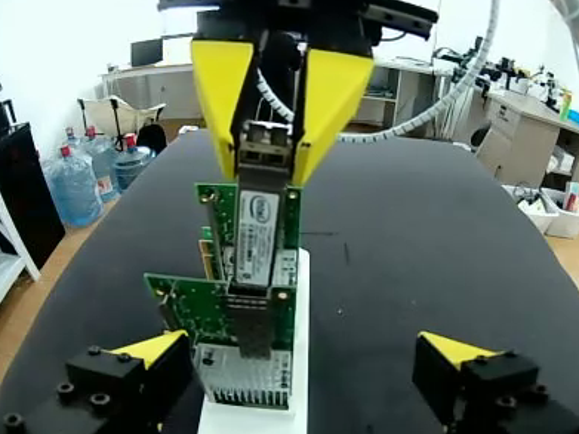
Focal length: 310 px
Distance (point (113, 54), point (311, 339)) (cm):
305.5
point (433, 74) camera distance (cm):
220.2
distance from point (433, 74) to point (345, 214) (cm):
240.7
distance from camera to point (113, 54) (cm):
225.6
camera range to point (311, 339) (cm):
26.4
